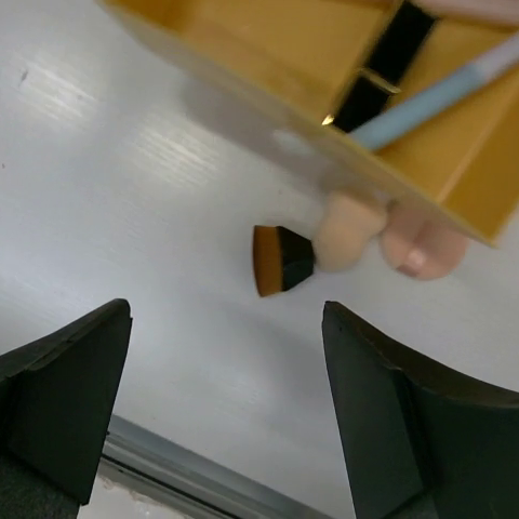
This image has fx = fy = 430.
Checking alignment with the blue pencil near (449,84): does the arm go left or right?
Right.
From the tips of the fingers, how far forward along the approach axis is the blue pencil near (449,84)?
0.101m.
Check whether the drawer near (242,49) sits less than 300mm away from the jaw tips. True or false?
True.
